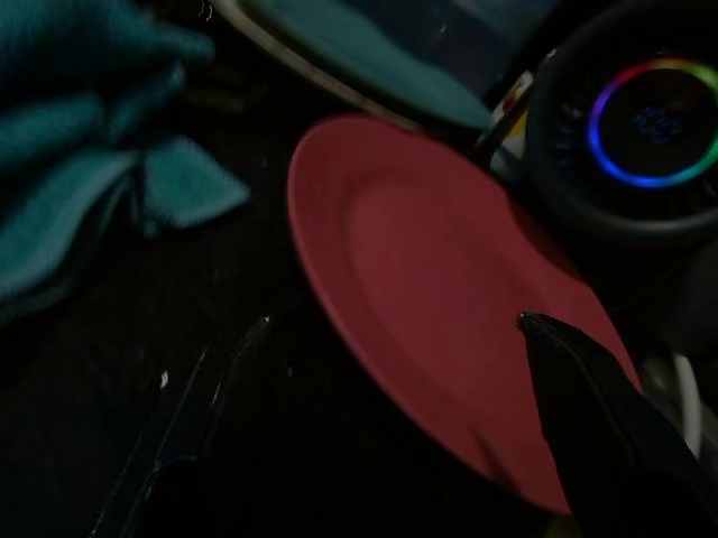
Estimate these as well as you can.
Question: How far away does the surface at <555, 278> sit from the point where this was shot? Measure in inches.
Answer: 9.9 inches

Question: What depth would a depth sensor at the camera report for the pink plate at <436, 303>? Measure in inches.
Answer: 7.9 inches

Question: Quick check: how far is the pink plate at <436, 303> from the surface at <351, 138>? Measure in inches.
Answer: 3.4 inches

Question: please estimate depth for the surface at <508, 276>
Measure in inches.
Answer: 9.9 inches

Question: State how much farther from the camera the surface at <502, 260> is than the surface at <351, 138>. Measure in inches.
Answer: 1.6 inches

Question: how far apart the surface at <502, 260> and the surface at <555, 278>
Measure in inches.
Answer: 1.2 inches

